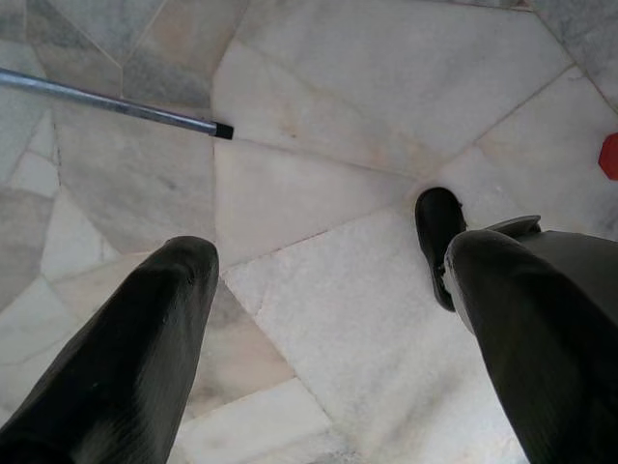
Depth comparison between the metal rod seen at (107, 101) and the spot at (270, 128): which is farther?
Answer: spot at (270, 128)
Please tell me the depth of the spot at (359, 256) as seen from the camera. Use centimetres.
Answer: 63.9
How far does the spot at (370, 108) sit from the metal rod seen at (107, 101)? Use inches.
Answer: 14.4
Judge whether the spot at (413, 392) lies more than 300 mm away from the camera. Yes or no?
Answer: Yes
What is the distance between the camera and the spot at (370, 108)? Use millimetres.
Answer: 601
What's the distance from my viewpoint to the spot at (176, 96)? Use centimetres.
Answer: 64.3
